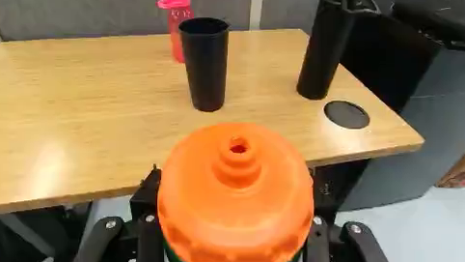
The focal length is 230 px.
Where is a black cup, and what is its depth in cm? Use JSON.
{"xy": [205, 62], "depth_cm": 40.3}
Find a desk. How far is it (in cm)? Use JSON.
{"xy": [61, 110], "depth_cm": 47.5}
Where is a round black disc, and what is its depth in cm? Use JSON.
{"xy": [346, 114], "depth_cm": 49.5}
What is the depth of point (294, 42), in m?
0.785
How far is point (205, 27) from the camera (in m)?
0.432
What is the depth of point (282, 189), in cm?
9.0
